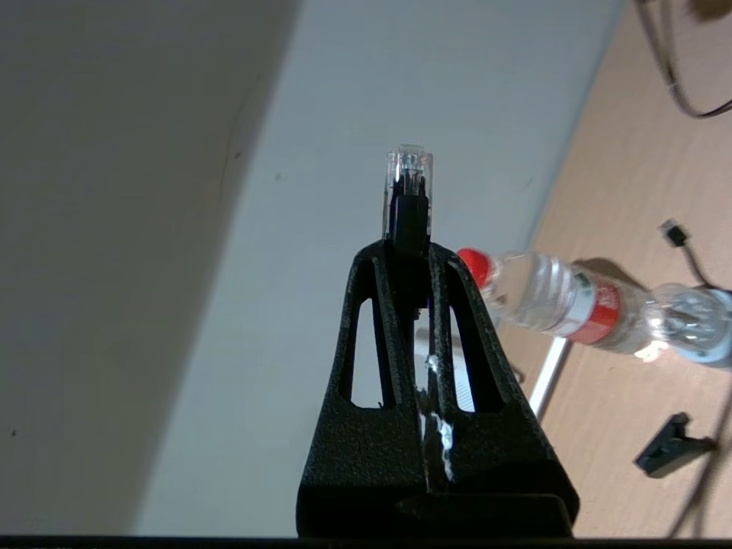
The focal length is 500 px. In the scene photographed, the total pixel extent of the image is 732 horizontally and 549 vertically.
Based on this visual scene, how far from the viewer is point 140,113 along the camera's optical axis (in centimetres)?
48.2

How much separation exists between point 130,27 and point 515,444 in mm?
526

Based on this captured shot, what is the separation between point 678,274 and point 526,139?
249 mm

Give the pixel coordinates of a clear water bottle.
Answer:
(562,300)

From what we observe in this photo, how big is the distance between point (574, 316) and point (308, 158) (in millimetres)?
313

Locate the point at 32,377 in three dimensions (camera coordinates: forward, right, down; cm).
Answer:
(50.6, -34.6, 10.7)

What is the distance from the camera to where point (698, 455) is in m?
0.375

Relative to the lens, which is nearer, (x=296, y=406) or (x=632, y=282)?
(x=632, y=282)

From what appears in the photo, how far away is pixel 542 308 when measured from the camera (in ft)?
1.325

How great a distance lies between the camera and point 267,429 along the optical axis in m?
0.593

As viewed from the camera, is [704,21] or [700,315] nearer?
[700,315]

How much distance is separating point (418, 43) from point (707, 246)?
0.354 meters

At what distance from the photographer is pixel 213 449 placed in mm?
579

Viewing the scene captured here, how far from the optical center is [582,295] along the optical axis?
1.331 feet

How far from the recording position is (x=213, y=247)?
53.1cm

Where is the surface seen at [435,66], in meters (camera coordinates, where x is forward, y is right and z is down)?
(0.556, 0.079, -0.234)

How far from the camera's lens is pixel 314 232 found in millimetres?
558
